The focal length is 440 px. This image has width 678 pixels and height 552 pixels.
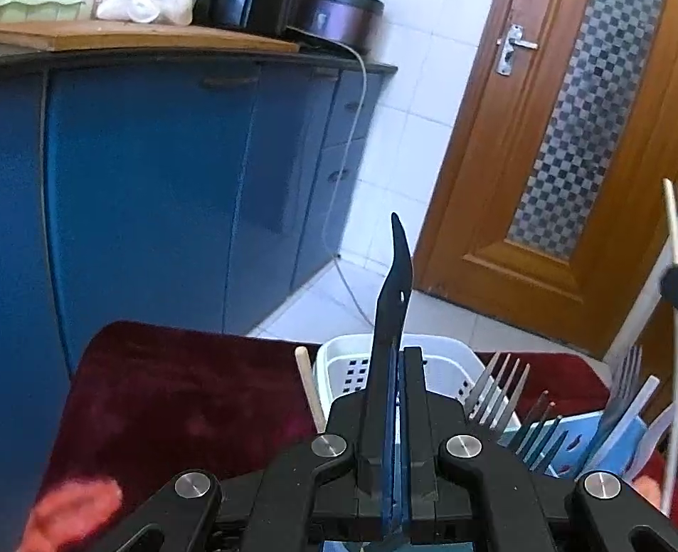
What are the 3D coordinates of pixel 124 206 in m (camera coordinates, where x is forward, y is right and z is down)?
(0.618, -0.336, -0.099)

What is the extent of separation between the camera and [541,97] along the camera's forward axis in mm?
1234

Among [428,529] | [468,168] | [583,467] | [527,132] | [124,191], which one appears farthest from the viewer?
[468,168]

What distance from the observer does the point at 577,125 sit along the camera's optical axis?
4.042 feet

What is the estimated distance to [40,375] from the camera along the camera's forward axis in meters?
0.554

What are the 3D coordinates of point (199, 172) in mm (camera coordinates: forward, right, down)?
(762, -259, -184)

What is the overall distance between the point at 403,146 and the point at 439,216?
0.938 feet

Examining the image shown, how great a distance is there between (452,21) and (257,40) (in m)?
0.886

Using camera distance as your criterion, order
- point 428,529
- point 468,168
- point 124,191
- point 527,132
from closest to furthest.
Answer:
1. point 428,529
2. point 124,191
3. point 527,132
4. point 468,168

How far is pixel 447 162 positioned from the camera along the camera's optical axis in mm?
1448

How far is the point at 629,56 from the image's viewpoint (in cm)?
106.5

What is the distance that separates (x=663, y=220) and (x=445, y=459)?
1.595m

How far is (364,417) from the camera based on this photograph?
0.304ft

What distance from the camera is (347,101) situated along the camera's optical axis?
1.239m

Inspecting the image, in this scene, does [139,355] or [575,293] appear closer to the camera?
[139,355]

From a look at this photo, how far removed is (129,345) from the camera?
14.96 inches

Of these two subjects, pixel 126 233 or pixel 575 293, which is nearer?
pixel 126 233

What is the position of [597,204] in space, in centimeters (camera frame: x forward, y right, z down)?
(130.1, 88.0, -23.8)

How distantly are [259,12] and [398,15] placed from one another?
2.085ft

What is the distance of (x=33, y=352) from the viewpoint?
53.0 centimetres

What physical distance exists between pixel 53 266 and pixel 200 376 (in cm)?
33.3

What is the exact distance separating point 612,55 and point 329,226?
1.153m

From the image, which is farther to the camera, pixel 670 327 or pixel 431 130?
pixel 431 130
